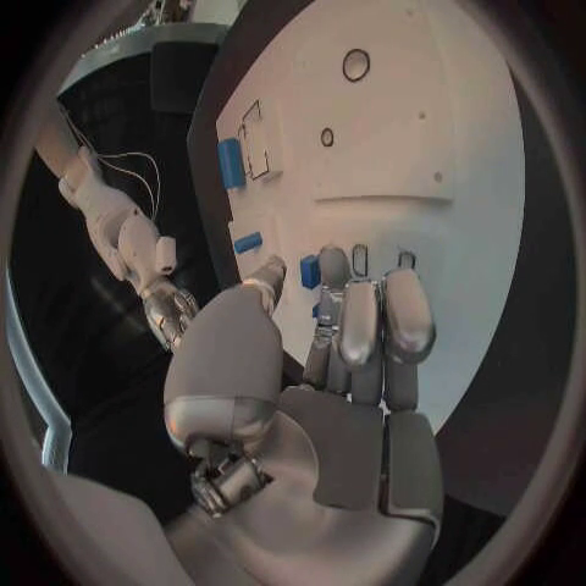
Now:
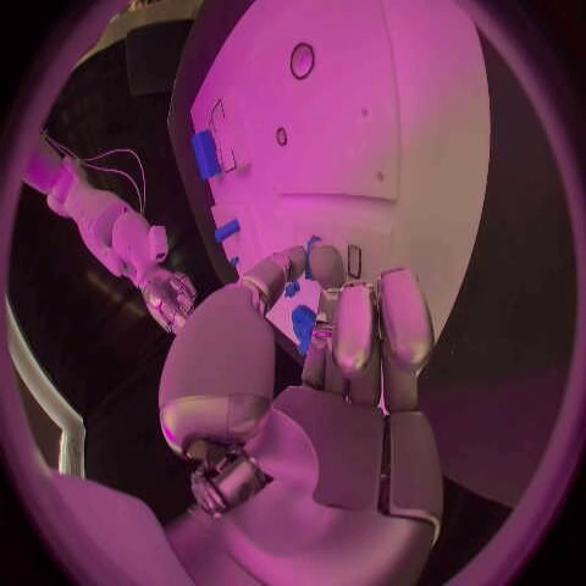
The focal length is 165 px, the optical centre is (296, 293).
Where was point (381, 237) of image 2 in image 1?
[435, 241]
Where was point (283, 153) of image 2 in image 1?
[328, 154]
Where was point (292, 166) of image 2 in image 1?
[337, 168]
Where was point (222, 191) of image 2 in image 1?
[244, 203]
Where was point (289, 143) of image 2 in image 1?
[336, 144]
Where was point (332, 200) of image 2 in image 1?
[382, 204]
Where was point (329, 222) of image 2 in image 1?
[376, 229]
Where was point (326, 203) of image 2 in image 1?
[374, 207]
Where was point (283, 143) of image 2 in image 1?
[329, 144]
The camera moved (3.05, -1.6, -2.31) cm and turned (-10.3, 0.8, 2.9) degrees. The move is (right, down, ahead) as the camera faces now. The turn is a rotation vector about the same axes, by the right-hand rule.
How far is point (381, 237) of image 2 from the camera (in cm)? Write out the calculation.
In image 1: (435, 241)
Lens distortion: too large to triangulate
Depth by eye ≈ 10.1 cm
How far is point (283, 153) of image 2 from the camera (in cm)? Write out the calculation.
In image 1: (328, 154)
Lens distortion: too large to triangulate
Depth by eye ≈ 12.2 cm
